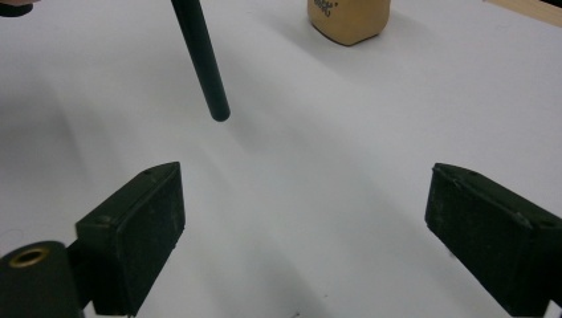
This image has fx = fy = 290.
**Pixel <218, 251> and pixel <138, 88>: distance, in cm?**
17.0 centimetres

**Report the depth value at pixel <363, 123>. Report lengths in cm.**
22.2 centimetres

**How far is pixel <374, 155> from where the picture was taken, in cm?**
20.4 centimetres

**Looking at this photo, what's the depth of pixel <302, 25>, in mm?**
307 millimetres

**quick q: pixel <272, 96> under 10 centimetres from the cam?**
No

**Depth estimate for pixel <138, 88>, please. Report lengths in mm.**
253 millimetres

